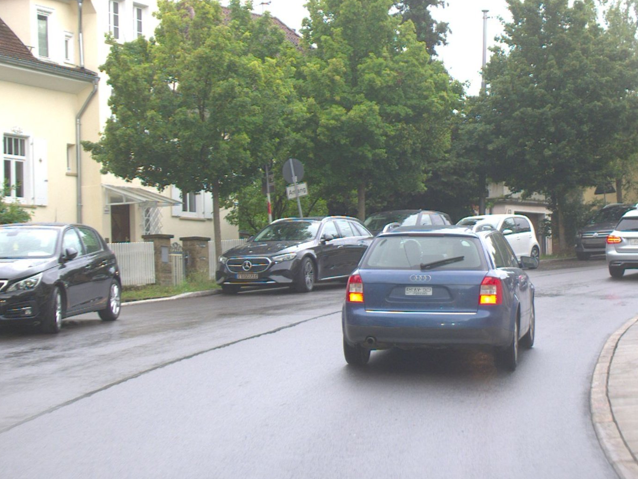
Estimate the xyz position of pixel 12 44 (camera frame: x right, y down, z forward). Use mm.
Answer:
(-7310, -4634, 37926)

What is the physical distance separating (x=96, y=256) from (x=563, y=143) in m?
29.8

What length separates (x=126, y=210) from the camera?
40457 mm

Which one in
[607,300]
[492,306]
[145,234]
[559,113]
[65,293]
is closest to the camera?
[492,306]

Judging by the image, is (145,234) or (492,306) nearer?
(492,306)

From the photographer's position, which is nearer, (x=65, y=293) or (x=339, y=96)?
(x=65, y=293)

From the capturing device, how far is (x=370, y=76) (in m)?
41.0

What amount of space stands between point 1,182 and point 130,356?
20445 millimetres

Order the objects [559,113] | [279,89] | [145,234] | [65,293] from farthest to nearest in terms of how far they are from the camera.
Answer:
[559,113], [145,234], [279,89], [65,293]

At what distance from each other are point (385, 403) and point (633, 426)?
7.67 ft

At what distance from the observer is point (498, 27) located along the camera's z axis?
53.6 m

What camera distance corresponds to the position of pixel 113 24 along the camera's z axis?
40278 mm

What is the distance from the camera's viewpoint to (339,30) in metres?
40.8

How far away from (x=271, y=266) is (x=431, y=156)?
37.9 ft

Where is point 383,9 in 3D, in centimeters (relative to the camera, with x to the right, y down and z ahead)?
(164, -583, 4079)

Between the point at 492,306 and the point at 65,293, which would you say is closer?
the point at 492,306

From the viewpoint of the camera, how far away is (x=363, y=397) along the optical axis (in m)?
13.4

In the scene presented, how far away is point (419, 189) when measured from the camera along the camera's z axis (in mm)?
42398

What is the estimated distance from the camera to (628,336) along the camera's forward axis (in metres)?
20.2

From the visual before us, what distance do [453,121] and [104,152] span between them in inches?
356

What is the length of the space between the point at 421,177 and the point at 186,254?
6923 millimetres

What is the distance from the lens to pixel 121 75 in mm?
33933

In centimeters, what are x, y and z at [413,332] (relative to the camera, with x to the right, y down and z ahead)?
(88, 86, 1485)
